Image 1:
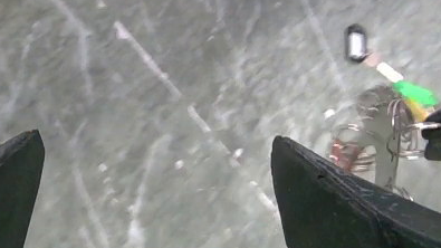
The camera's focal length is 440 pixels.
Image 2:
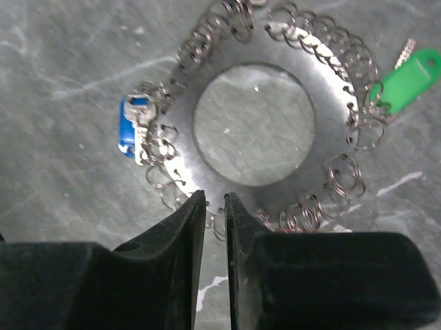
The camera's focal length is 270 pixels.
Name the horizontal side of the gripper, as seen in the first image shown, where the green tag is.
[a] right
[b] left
a
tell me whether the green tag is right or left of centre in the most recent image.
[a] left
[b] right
b
